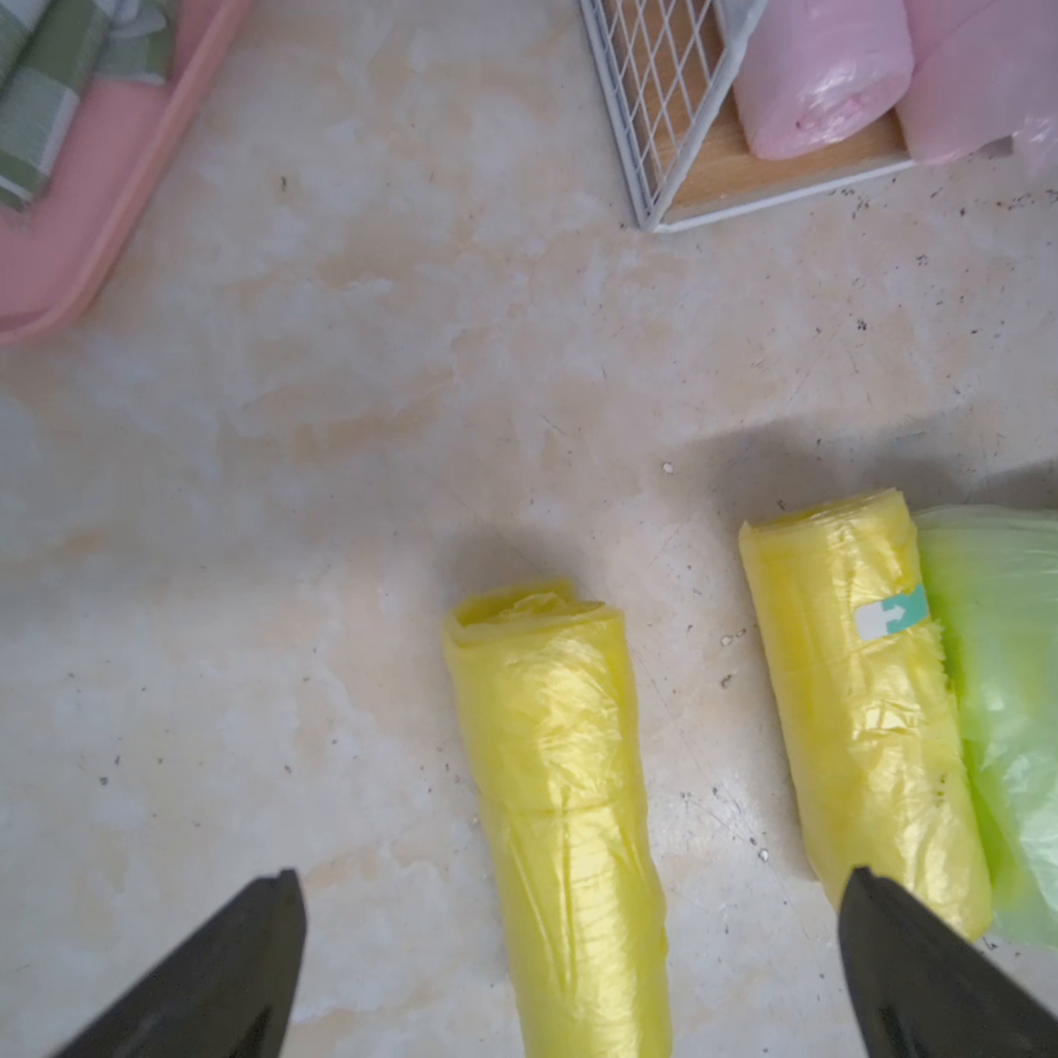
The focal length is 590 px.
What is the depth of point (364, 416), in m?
0.203
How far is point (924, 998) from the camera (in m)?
0.072
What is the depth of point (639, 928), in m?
0.177
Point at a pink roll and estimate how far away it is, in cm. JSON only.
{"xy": [825, 71], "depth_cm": 16.0}
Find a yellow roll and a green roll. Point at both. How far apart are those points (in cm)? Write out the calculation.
Yellow roll: at (537, 648), depth: about 16.6 cm
Green roll: at (1037, 592), depth: about 16.8 cm
Gap in the image plane: about 14.2 cm
Depth gap = 16.8 - 16.6 = 0.2 cm
Total distance = sqrt(gap in the image plane^2 + depth gap^2) = sqrt(14.2^2 + 0.2^2) = 14.2 cm
